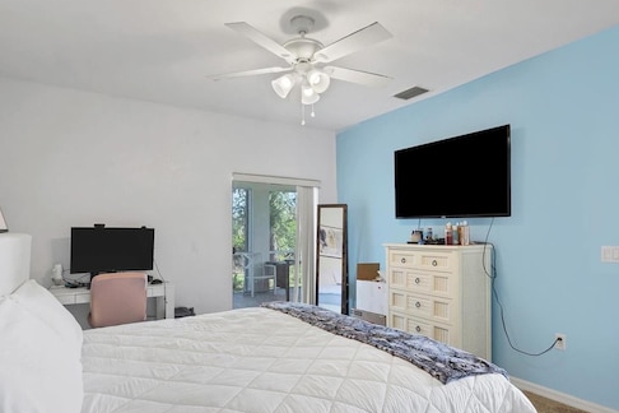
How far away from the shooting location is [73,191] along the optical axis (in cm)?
360

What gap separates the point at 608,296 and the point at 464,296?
924 mm

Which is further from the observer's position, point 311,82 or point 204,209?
point 204,209

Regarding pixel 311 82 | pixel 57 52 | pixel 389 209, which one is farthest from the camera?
pixel 389 209

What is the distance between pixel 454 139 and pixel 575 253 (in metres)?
1.37

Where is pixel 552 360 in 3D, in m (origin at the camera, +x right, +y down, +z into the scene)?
(1.84, 1.17, 2.84)

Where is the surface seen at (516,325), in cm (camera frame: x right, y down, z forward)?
(171, 99, 310)

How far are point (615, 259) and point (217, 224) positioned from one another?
11.7 feet

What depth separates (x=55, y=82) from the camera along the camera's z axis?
3.49 m

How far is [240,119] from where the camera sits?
4.53 metres

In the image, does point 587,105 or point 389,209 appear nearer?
point 587,105

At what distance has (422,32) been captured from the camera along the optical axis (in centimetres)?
269

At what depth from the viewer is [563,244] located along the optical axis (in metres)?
2.86

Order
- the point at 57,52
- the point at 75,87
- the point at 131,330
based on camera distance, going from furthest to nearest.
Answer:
the point at 75,87, the point at 57,52, the point at 131,330

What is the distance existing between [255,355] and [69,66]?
2902mm

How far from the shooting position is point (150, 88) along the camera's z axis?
365cm

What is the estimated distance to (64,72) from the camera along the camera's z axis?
10.7 ft

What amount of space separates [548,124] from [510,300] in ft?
4.70

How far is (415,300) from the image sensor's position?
11.1 feet

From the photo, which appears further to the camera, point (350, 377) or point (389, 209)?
point (389, 209)

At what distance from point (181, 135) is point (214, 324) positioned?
2.56 meters

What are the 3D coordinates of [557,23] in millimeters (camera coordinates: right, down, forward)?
(1616, -1184, 2592)

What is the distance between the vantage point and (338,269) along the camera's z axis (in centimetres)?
492
